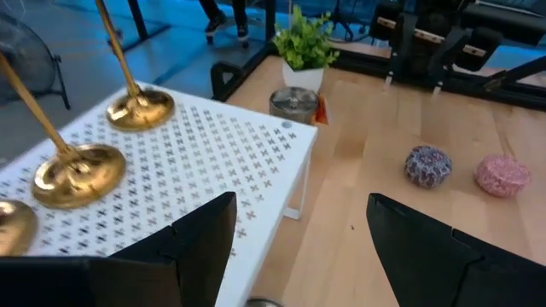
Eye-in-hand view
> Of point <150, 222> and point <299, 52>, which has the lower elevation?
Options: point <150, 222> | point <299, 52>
point <299, 52>
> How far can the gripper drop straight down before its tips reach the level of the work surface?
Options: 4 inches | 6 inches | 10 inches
10 inches
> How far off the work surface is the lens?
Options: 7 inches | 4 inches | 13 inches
13 inches
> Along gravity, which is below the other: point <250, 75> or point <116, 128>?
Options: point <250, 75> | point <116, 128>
point <250, 75>
